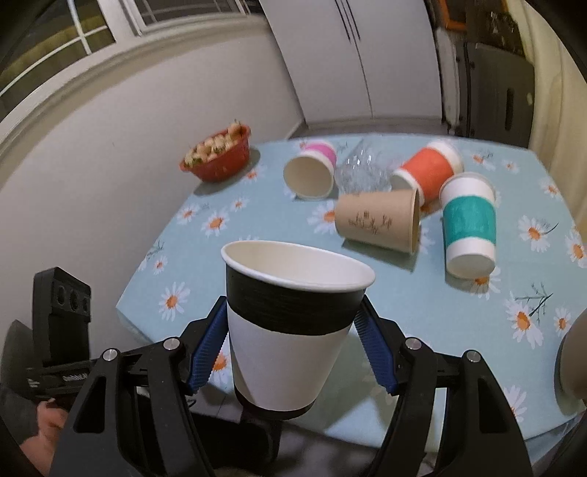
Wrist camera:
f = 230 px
<question>Which is further into the scene, the black-and-white paper cup at (290, 330) or the tan paper cup at (378, 222)?</question>
<answer>the tan paper cup</answer>
<question>Which is further into the scene, pixel (420, 107) or pixel (458, 268)?</question>
<answer>pixel (420, 107)</answer>
<question>Which is further into the scene, pixel (383, 75) or pixel (155, 287)?</question>
<answer>pixel (383, 75)</answer>
<question>Which is further into the scene, pixel (415, 84) or pixel (115, 297)?</question>
<answer>pixel (415, 84)</answer>
